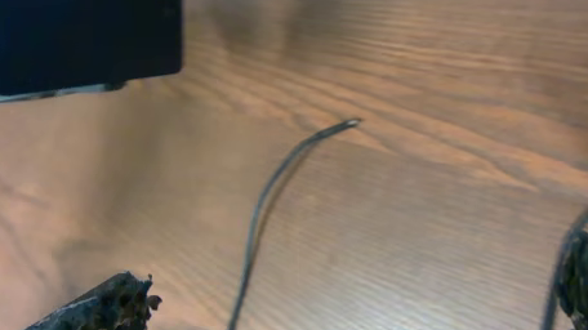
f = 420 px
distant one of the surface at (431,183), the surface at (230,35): surface at (230,35)
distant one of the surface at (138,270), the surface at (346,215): surface at (138,270)
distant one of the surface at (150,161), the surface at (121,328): surface at (150,161)
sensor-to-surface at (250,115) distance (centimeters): 41
